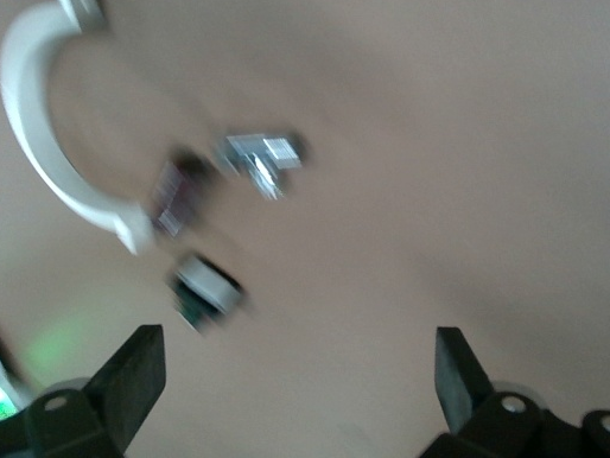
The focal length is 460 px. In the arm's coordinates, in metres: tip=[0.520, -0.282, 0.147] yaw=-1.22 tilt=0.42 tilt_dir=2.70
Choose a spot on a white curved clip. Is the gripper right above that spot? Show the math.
White curved clip: pixel (36, 36)
Going straight down, the gripper lands at: (385, 188)
Offset right in the image: about -0.255 m
Offset up in the image: about 0.095 m
Image right, in the arm's axes = (cos(yaw), sin(yaw)) = (cos(-1.22), sin(-1.22)) = (0.344, -0.939)
Image up, in the arm's axes = (-sin(yaw), cos(yaw)) = (0.939, 0.344)
Move = offset right * image right + offset up * image up = -0.255 * (0.344, -0.939) + 0.095 * (0.939, 0.344) = (0.001, 0.272) m
New position = tip + move = (0.520, -0.282) + (0.001, 0.272) = (0.521, -0.010) m
Distance to move = sqrt(0.001^2 + 0.272^2) = 0.272 m
Lined up (within 0.02 m)? 0.272 >= 0.02, so no
